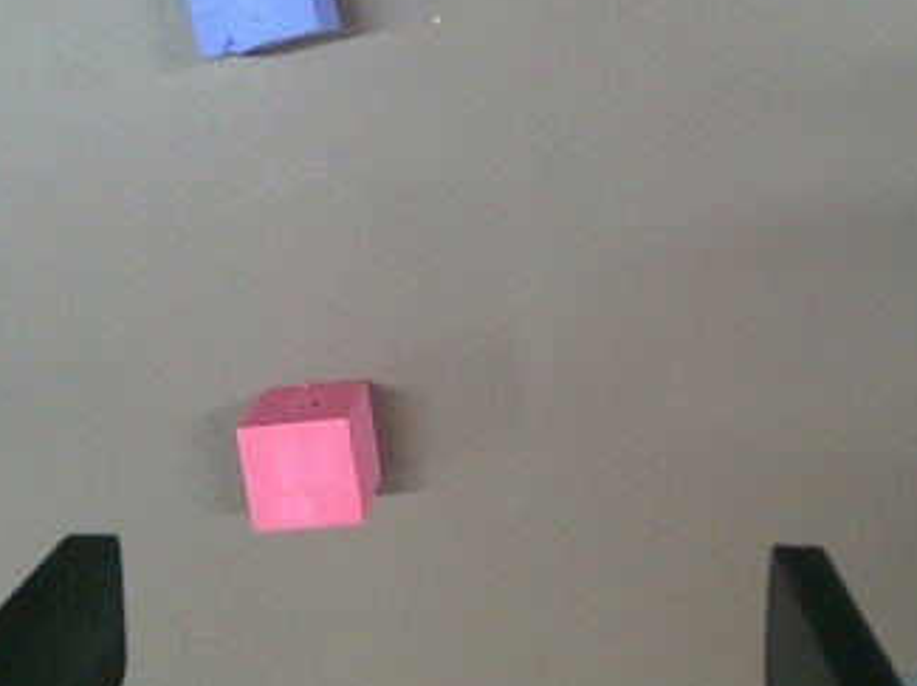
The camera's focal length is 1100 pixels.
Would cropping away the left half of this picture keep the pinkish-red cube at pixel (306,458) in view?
No
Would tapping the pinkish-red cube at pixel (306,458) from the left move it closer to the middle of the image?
Yes
